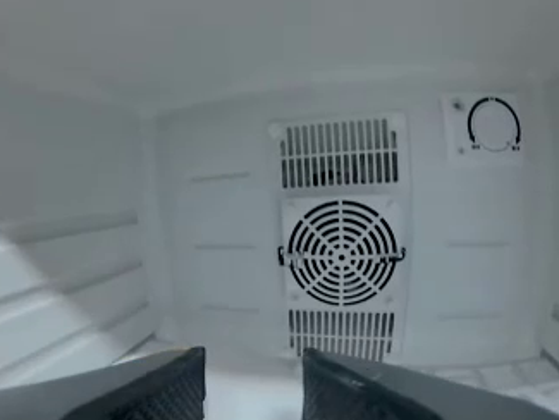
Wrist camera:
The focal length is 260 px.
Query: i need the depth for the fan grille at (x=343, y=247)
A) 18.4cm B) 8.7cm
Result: A) 18.4cm
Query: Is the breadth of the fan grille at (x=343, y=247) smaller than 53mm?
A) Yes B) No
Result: B) No
